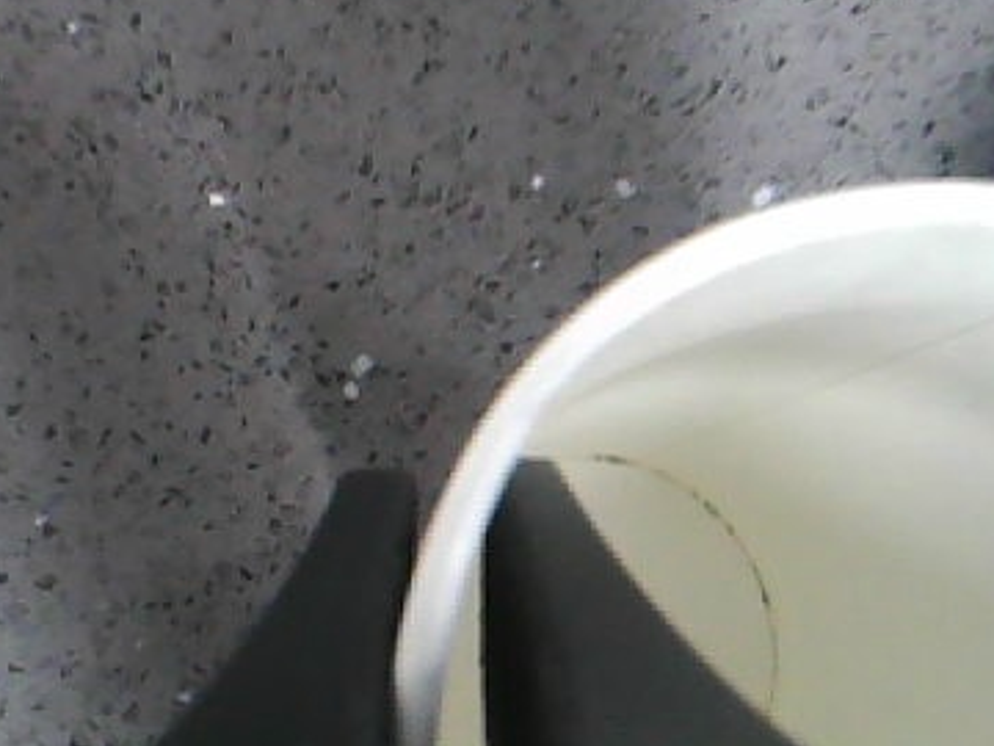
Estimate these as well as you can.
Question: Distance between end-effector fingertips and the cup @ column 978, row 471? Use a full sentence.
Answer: Distance from the claw tips to the cup @ column 978, row 471 is estimated at 2.2 in.

